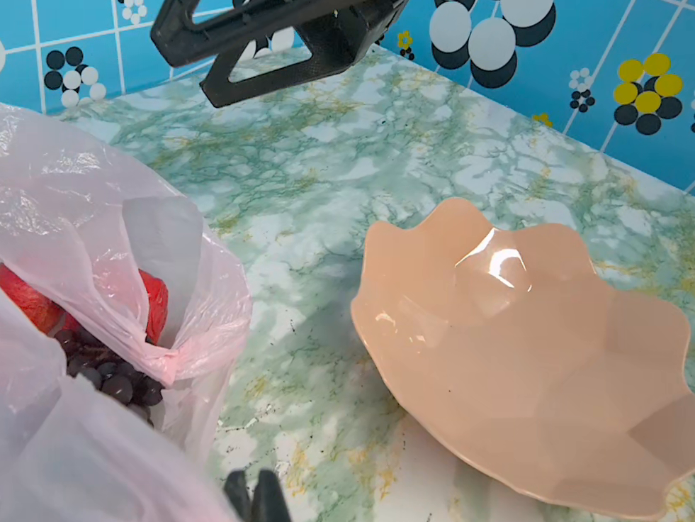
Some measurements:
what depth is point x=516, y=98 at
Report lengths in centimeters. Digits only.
83.8
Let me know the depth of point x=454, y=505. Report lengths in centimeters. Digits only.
34.5
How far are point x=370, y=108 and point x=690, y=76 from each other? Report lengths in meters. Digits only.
0.396
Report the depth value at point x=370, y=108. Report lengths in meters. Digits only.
0.707
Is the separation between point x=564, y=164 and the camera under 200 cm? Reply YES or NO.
YES
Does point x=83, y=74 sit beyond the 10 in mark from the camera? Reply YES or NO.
YES
